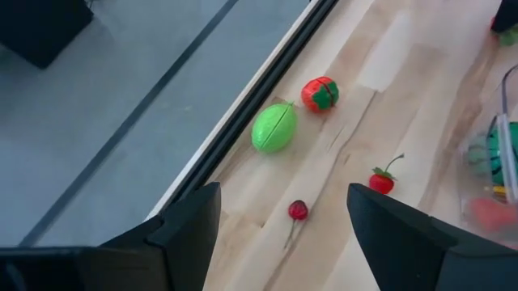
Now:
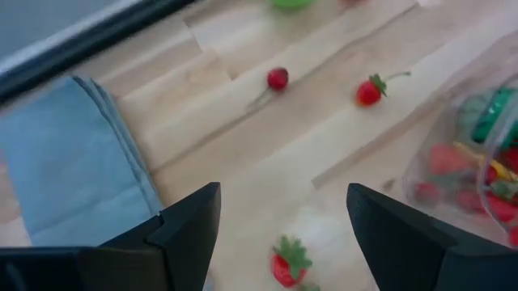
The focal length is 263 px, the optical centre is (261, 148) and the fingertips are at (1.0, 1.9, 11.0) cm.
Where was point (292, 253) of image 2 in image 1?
out of view
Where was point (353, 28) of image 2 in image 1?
[337, 134]
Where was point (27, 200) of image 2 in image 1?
out of view
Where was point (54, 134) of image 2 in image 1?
out of view
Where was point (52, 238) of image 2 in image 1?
out of view
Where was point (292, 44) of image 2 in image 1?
[295, 173]
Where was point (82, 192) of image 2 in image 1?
out of view
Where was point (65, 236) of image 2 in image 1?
out of view
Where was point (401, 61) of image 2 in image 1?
[391, 143]
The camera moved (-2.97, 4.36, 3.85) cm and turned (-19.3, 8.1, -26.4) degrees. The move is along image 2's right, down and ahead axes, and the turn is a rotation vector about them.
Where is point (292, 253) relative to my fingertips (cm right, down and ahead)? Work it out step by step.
Match in image 1: out of view, so can't triangulate
Depth by eye ≈ 23.2 cm
Right of the camera ≈ 2.8 cm
Down from the camera ≈ 9.4 cm
From the fingertips = (right, down, depth) − fingertips = (2.8, 9.4, 23.2) − (1.0, 1.9, 11.0) = (1.8, 7.5, 12.2) cm
Between the fingers? no
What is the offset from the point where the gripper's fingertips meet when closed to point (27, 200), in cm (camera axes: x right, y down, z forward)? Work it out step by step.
Match in image 1: out of view, so can't triangulate
Depth by eye ≈ 24.2 cm
Right of the camera ≈ -21.8 cm
Down from the camera ≈ 4.9 cm
From the fingertips = (right, down, depth) − fingertips = (-21.8, 4.9, 24.2) − (1.0, 1.9, 11.0) = (-22.8, 3.0, 13.2) cm
Between the fingers? no
